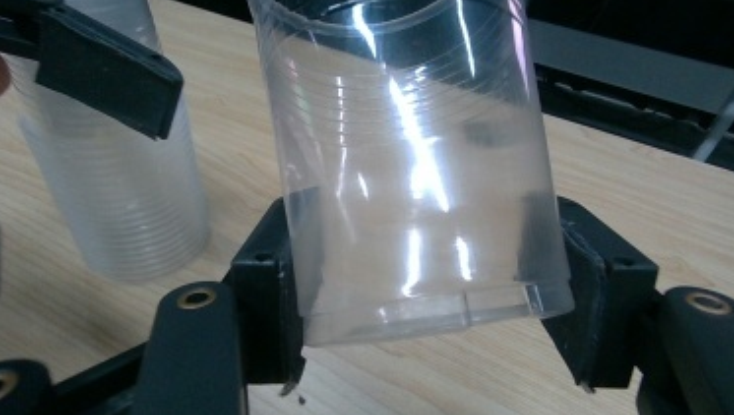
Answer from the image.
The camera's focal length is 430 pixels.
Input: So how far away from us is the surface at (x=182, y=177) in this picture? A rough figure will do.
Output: 23 centimeters.
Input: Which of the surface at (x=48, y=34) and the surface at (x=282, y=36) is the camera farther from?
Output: The surface at (x=48, y=34).
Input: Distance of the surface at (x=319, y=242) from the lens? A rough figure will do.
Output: 8 centimeters.
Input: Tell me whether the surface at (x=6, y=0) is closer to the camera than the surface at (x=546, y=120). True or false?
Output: True.
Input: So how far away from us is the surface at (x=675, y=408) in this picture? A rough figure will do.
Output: 6 centimeters.
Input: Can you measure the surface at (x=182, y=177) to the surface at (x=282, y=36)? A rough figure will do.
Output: 17 centimeters.
